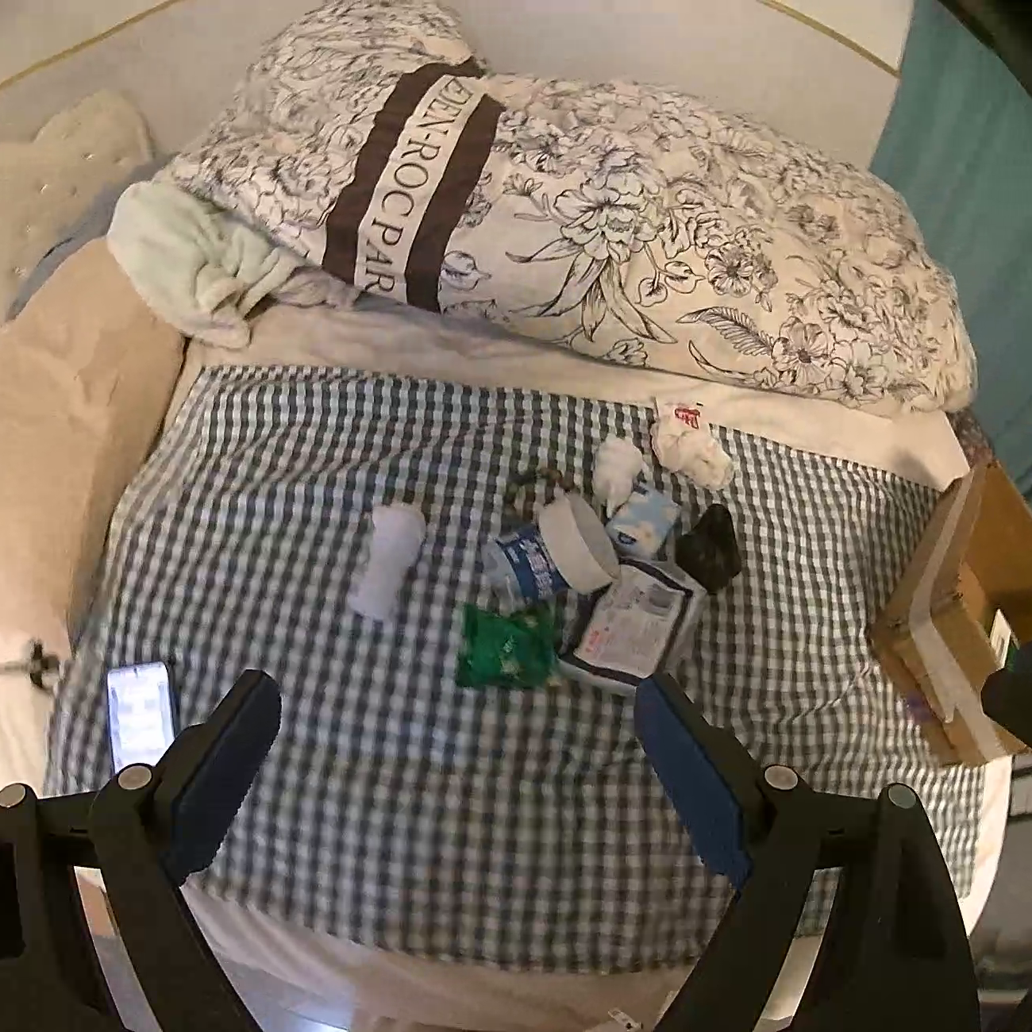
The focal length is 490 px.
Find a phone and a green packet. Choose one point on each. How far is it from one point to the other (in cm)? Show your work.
Phone: pixel (141, 700), depth: about 31.7 cm
Green packet: pixel (503, 650), depth: about 34.0 cm
Difference across the image: about 29.2 cm
Depth difference = 34.0 - 31.7 = 2.3 cm
Straight-line distance = sqrt(difference across the image^2 + depth difference^2) = sqrt(29.2^2 + 2.3^2) = 29.3 cm
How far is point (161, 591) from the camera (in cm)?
35.8
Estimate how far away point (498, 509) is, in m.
0.409
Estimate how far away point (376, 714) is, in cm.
33.4
